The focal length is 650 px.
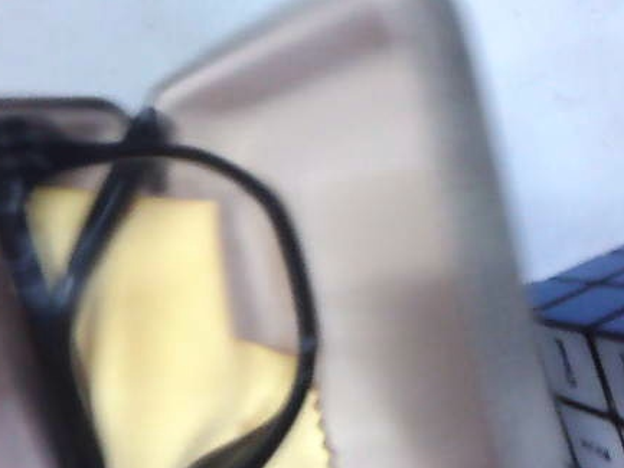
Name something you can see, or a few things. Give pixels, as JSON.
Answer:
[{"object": "glasses", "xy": [166, 389]}]

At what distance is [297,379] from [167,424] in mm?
27

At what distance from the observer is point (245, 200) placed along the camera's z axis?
132 millimetres

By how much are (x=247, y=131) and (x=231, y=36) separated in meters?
0.02

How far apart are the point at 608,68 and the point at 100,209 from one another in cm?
13.0

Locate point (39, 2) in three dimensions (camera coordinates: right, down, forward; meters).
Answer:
(-0.055, -0.046, 0.133)

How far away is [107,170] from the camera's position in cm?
12.0

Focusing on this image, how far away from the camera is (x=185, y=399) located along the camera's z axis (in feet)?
0.38

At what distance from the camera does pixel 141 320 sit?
115mm

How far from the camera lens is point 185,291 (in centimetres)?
11.9

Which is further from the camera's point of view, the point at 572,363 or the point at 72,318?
the point at 572,363

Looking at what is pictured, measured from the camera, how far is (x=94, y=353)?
4.41 inches

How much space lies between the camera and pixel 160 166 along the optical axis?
127 mm

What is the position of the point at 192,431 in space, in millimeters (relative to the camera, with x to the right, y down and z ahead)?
(-22, 36, 116)

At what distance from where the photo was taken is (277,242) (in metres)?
0.13

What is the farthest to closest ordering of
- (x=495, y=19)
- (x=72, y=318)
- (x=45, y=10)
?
(x=495, y=19)
(x=45, y=10)
(x=72, y=318)

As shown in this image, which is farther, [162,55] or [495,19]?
[495,19]
